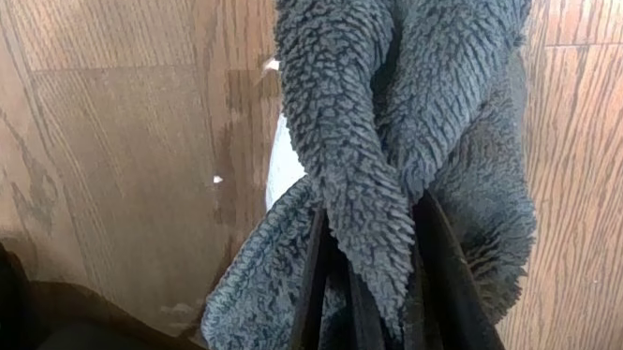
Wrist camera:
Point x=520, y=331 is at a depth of 57 centimeters.
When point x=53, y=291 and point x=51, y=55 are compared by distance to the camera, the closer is point x=51, y=55.
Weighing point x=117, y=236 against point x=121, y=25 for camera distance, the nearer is point x=121, y=25.
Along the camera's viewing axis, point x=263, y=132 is 49 centimeters out.
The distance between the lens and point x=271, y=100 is 48 centimeters.
